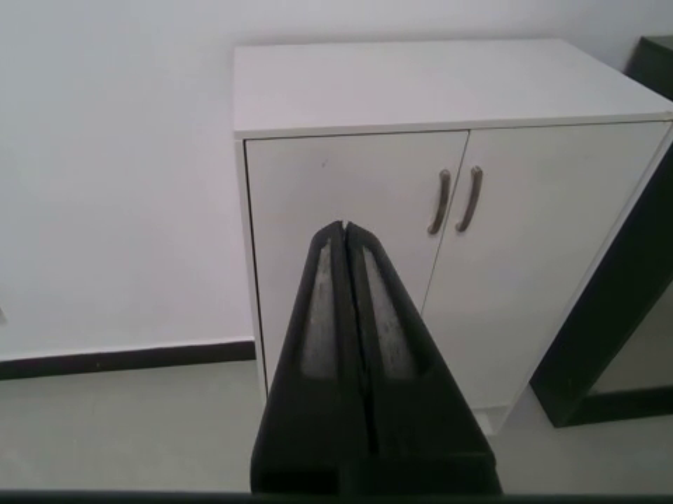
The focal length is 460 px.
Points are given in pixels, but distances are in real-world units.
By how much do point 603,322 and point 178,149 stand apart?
0.830m

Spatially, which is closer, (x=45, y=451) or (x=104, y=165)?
(x=104, y=165)

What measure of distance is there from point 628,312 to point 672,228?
6.59 inches

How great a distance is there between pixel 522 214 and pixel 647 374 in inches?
24.31

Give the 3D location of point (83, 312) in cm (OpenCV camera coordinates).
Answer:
(-55.6, 13.4, 96.3)

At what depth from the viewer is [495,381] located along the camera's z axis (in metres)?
0.899

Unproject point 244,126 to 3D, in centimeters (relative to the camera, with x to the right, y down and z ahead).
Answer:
(-9.3, -12.7, 45.9)

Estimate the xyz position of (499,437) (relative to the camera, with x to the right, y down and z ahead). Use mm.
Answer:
(372, 426, 1061)

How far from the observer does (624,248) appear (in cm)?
81.6

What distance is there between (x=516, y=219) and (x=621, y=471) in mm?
791

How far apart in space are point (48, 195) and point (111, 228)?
0.119m

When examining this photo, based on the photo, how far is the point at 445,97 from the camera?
1.781 ft

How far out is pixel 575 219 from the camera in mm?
632

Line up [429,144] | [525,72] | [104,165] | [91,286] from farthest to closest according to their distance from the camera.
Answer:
[91,286]
[104,165]
[525,72]
[429,144]

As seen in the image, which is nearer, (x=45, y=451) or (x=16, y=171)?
(x=16, y=171)

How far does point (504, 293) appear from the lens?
0.714 meters

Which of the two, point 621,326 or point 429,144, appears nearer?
point 429,144

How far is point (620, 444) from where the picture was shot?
3.576 feet

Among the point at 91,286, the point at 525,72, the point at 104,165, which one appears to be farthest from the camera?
the point at 91,286

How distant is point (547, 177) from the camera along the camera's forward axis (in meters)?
0.576

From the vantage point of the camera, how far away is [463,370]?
0.848 meters

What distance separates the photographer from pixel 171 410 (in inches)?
41.07

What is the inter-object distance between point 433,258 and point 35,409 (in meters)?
0.990
